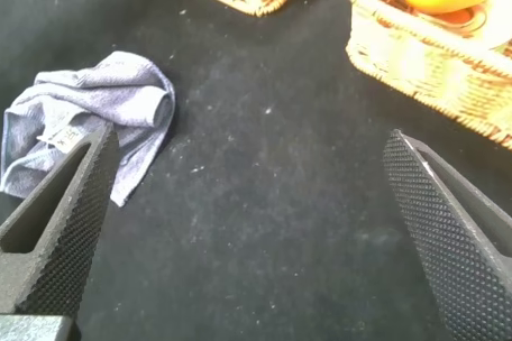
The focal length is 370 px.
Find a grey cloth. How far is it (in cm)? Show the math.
Position in the image: (116, 94)
Edges: (5, 119), (165, 132)
Span in the image = √((165 − 5)² + (132 − 119)²) = 161 px
Actual span ≈ 13.4 cm
Distance = focal length × actual span / span in the image = 370 × 13.4 / 161 = 30.8 cm
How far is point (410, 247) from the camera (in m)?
0.229
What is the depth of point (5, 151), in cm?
31.6
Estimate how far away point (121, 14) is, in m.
0.397
